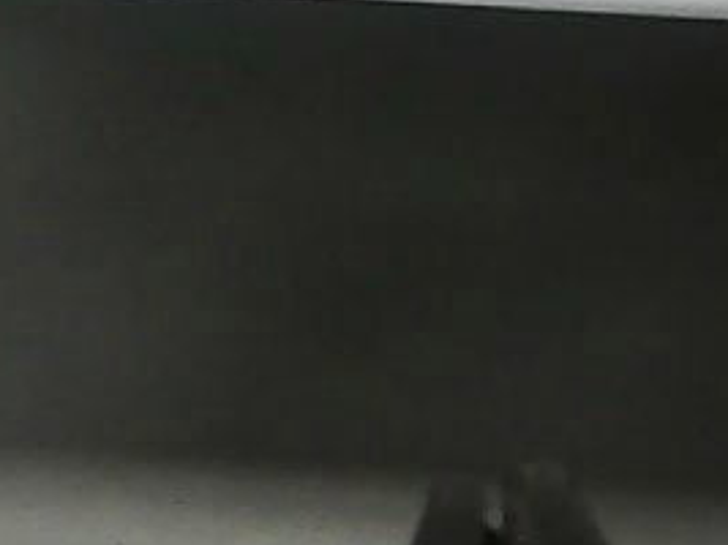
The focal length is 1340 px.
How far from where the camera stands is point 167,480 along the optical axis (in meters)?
1.113

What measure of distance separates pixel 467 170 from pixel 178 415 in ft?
1.038

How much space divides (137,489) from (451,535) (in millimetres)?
1042

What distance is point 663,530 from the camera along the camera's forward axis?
105.7 cm

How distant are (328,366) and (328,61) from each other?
0.273m

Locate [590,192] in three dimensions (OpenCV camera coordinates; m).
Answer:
(0.193, -0.069, 1.133)

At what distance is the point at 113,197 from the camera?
46.58 inches

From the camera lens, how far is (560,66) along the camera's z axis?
1162 mm

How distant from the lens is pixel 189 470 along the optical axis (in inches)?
43.83

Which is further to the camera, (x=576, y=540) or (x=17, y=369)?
(x=17, y=369)

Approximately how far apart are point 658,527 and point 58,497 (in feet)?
1.577

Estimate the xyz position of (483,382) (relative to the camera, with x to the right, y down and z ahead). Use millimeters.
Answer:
(99, 91, 1105)

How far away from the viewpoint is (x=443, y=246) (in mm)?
1138

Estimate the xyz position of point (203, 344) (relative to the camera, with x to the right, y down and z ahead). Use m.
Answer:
(-0.133, 0.060, 1.139)

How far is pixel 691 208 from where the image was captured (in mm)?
1120

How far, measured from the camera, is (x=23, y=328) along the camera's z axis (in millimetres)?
1162

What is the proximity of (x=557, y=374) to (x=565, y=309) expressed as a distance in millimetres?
56

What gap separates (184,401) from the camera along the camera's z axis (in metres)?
1.129

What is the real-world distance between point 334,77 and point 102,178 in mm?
218

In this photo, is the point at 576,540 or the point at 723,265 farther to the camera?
the point at 723,265

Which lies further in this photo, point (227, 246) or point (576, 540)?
point (227, 246)
